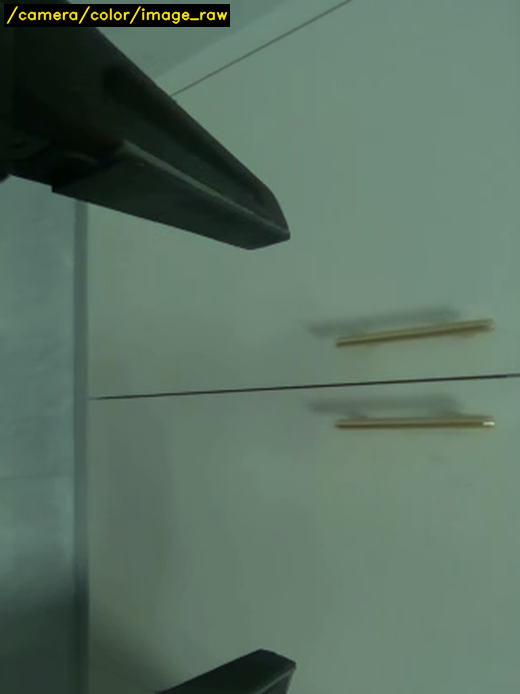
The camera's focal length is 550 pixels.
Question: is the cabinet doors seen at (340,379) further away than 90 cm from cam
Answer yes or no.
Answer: No.

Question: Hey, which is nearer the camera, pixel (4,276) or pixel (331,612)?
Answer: Pixel (331,612).

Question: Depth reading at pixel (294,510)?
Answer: 57.6 cm.

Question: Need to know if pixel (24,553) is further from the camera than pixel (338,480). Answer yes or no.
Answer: Yes.

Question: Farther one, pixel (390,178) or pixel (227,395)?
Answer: Pixel (227,395).

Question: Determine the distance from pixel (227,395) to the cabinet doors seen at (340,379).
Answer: 15.3 cm.

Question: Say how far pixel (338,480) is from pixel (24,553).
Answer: 55.9 cm.

